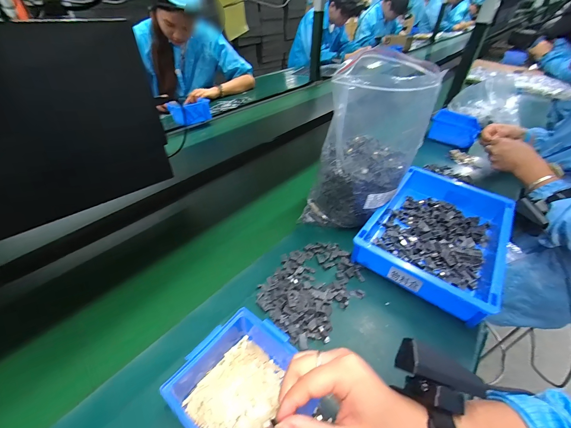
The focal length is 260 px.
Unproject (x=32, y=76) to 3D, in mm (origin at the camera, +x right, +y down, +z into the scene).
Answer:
(-460, -249, 473)

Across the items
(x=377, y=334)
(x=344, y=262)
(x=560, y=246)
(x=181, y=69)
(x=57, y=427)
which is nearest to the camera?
(x=57, y=427)

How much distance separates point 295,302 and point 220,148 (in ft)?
2.48

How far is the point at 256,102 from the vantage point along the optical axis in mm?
1087

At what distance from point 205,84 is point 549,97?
1648 mm

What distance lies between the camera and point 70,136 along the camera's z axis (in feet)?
1.77

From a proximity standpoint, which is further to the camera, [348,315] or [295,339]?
[348,315]

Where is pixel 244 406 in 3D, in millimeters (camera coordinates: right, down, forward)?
(-48, 225, 303)

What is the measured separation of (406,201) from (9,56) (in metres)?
0.80

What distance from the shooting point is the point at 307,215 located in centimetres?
55.1

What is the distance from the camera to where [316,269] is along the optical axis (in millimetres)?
469

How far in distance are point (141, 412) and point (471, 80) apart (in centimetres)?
207.1

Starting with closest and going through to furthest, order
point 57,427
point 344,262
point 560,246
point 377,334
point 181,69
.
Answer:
1. point 57,427
2. point 377,334
3. point 344,262
4. point 560,246
5. point 181,69

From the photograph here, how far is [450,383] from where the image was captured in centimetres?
22.4

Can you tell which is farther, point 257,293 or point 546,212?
point 546,212

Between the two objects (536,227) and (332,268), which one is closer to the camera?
(332,268)

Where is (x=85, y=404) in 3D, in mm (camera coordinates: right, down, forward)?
(-231, 221, 302)

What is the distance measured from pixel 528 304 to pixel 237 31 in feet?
4.19

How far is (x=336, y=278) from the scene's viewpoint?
452mm

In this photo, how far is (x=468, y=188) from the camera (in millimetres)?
571

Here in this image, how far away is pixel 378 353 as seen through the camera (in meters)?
0.37

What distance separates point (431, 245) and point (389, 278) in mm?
118

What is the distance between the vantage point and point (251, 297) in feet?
1.38
